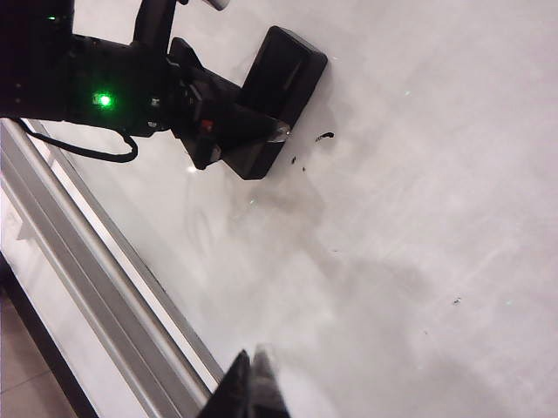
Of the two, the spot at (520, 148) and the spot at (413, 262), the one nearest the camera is the spot at (520, 148).
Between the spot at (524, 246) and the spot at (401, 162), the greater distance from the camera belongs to the spot at (401, 162).
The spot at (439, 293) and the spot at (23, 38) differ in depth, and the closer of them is the spot at (23, 38).
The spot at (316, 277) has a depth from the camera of 0.37 metres.
